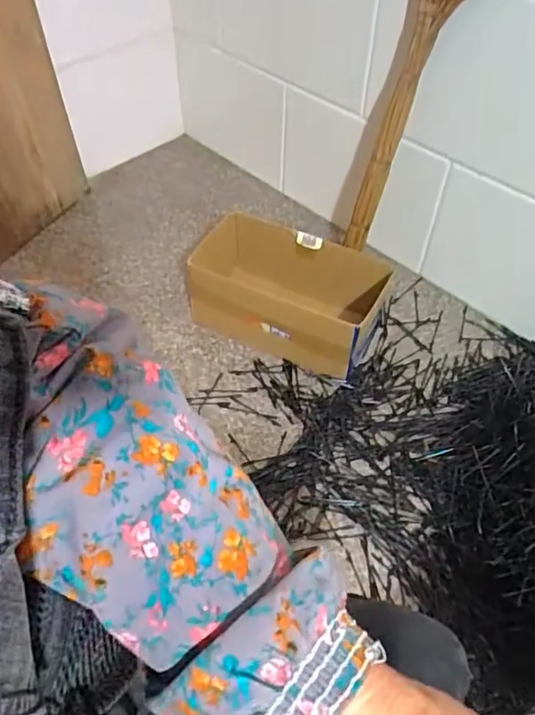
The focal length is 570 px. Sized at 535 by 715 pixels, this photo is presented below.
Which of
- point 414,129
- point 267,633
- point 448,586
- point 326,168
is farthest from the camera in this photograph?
point 326,168

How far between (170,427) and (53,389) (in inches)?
2.08

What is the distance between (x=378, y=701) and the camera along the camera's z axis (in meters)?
0.230

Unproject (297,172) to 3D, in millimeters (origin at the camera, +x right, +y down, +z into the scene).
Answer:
(86, -533, 1643)

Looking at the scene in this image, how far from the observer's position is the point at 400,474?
101.0cm

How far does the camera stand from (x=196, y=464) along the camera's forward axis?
10.02 inches

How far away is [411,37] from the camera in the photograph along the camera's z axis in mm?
1001

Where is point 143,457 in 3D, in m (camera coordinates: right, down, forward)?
(-0.054, 0.043, 0.248)

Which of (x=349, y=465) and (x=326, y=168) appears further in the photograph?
(x=326, y=168)

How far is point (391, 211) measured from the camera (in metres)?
1.273

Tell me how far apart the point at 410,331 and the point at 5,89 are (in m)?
0.976

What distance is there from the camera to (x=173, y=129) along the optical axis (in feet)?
5.444

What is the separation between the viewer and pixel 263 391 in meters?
1.121

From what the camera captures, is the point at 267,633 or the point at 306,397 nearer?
the point at 267,633

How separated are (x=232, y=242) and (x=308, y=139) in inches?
19.29

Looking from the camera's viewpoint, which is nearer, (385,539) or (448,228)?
(385,539)

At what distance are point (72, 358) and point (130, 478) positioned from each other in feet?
0.189

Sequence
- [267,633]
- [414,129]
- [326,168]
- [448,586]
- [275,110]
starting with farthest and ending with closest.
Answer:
[326,168], [275,110], [414,129], [448,586], [267,633]

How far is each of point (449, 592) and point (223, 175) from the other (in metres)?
1.210

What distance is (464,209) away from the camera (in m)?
1.176

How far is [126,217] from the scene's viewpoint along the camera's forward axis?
1.464 meters

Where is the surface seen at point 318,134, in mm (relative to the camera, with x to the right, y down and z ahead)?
(132, -583, 1494)

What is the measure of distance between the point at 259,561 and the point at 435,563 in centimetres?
74.3
